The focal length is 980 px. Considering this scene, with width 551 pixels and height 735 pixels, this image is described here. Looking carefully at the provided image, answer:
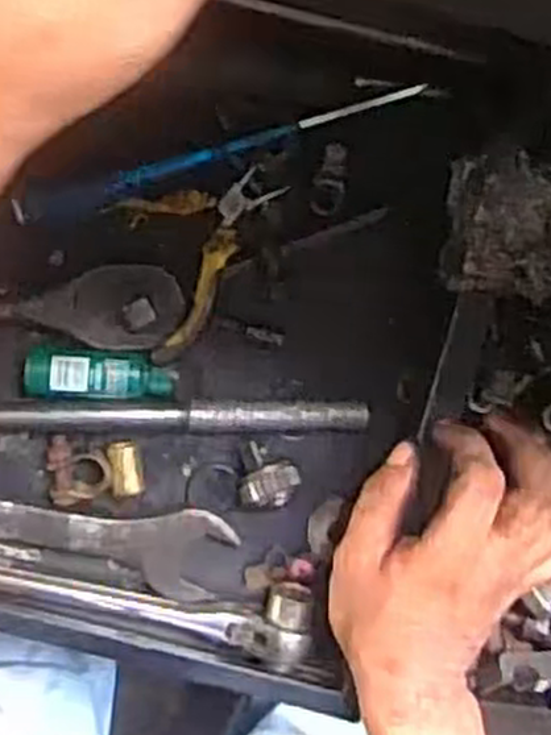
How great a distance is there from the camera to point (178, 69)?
48.3 centimetres

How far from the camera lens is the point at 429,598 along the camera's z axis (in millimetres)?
453

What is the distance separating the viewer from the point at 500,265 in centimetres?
44.5

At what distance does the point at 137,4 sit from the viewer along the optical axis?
0.495ft

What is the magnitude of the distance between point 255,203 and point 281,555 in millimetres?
187

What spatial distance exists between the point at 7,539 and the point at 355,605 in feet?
0.582

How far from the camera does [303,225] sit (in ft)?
1.640

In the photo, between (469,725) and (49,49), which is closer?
(49,49)

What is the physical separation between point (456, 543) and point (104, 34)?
342 millimetres

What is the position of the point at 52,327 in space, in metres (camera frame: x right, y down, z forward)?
(-0.112, -0.020, 0.488)

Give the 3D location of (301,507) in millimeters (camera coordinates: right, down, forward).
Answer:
(13, 73, 534)

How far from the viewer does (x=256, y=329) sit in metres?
0.504

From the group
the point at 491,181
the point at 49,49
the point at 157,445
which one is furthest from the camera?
the point at 157,445

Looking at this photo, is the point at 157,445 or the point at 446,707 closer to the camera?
the point at 446,707

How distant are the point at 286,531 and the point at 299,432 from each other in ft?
0.200

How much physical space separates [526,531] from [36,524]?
9.44 inches

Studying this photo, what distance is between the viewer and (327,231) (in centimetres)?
50.2

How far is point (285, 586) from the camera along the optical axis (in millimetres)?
533

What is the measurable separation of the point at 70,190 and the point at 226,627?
0.235 metres

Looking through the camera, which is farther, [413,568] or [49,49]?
[413,568]

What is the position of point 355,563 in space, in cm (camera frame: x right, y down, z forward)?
(3.7, 9.0, 47.1)

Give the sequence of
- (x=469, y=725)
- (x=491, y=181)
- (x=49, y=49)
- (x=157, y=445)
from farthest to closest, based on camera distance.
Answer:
(x=157, y=445) → (x=469, y=725) → (x=491, y=181) → (x=49, y=49)

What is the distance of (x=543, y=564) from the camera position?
0.493 metres
